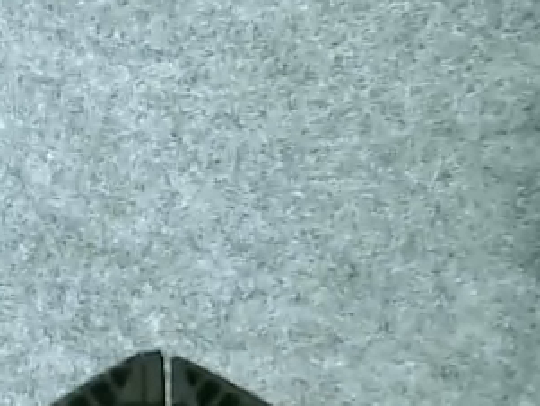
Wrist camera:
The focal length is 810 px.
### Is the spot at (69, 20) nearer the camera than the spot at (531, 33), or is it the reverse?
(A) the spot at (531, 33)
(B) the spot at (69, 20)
A

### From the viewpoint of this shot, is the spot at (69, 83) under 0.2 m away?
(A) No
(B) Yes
A

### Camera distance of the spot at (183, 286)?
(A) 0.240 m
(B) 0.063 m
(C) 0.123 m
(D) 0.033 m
A

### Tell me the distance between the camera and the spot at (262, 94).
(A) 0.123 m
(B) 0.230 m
B

